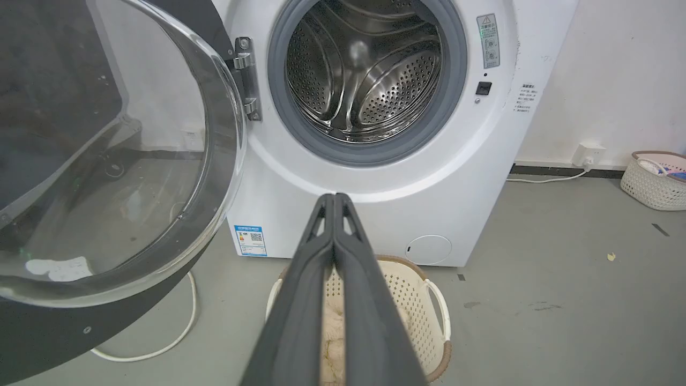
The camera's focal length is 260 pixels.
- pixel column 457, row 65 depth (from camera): 42.6 cm
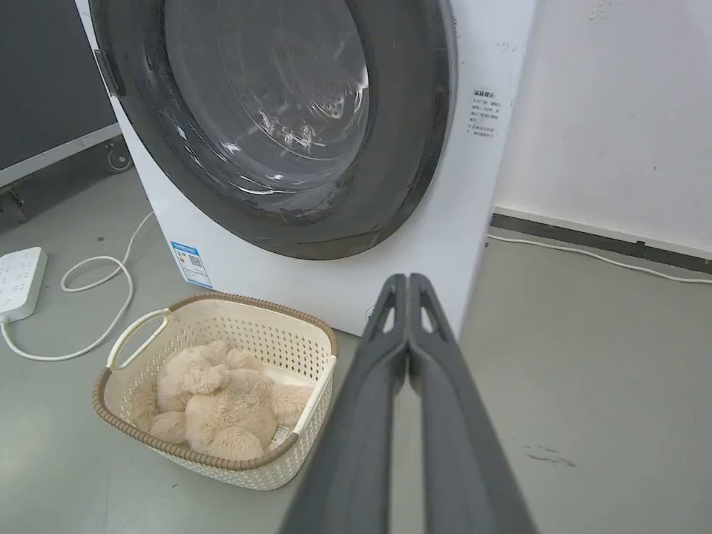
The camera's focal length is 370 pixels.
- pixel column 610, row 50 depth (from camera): 66.7 cm
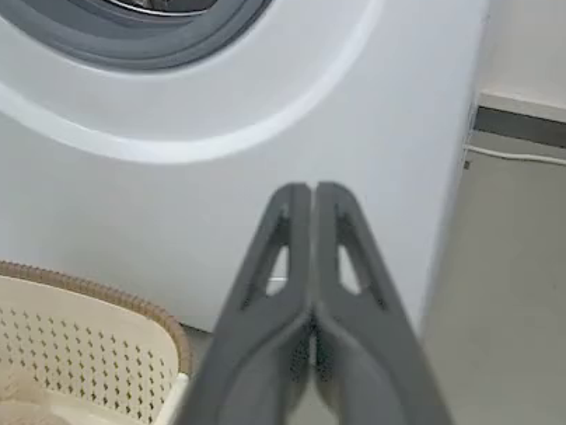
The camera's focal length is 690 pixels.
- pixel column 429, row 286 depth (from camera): 57.2 cm
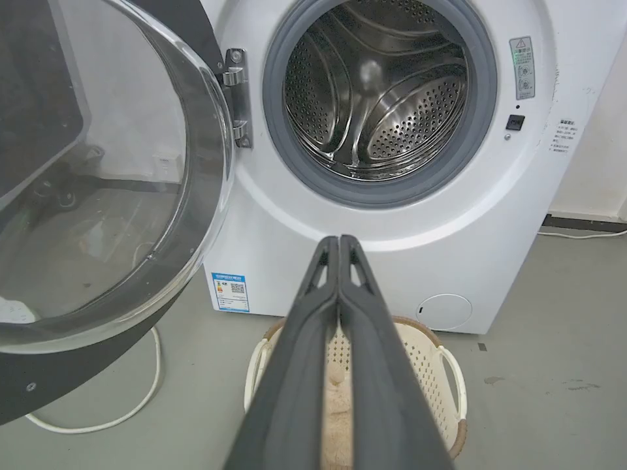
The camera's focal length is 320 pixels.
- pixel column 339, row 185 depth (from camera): 55.1 cm
